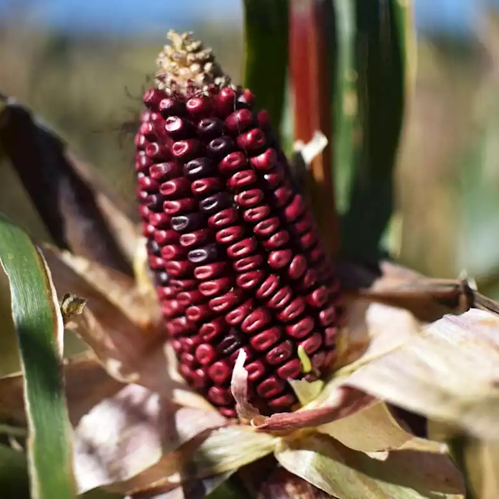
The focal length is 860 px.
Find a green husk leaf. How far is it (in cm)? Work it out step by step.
Location: (36, 354)
Edges: (2, 213), (63, 496)
Apparent size = sqrt((63 - 2)^2 + (496 - 213)^2) = 289 px
Physical size: about 10.0 cm
Distance from the camera = focal length * physical size / apparent size = 860 * 10.0 / 289 = 29.8 cm
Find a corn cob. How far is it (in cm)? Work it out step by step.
Location: (228, 235)
Edges: (172, 31), (277, 410)
Apparent size = sqrt((277 - 172)^2 + (410 - 31)^2) = 393 px
Physical size: about 15.8 cm
Distance from the camera = focal length * physical size / apparent size = 860 * 15.8 / 393 = 34.6 cm
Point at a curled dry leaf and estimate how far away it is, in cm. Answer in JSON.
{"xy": [465, 383], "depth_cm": 26.9}
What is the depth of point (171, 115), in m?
0.337
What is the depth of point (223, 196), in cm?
34.1
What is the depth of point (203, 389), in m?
0.371
